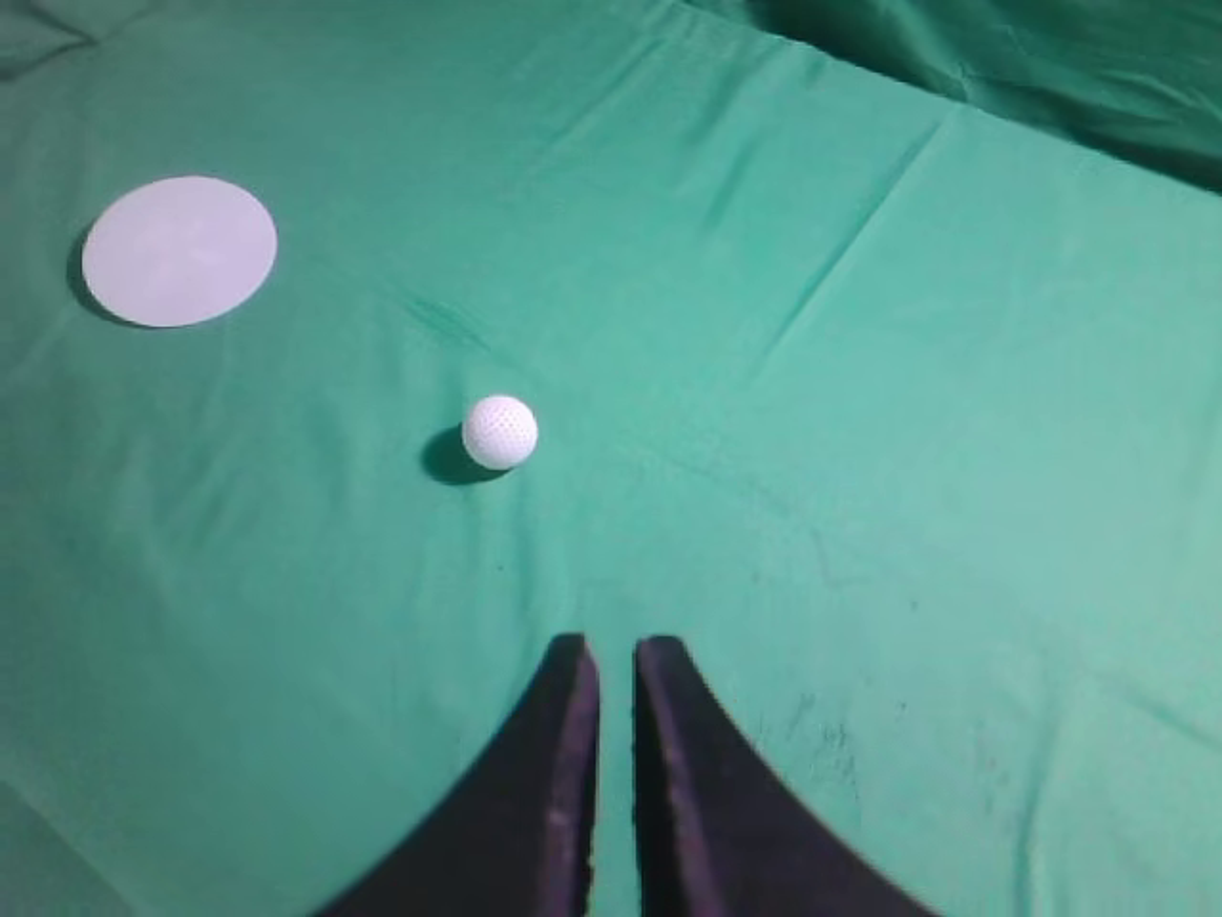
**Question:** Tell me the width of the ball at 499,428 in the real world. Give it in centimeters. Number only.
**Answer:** 4.0

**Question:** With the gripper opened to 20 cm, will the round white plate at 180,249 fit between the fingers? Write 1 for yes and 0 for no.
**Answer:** 1

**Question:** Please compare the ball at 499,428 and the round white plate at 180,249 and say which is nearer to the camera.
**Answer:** ball

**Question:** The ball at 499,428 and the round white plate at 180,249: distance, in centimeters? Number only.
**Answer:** 28.2

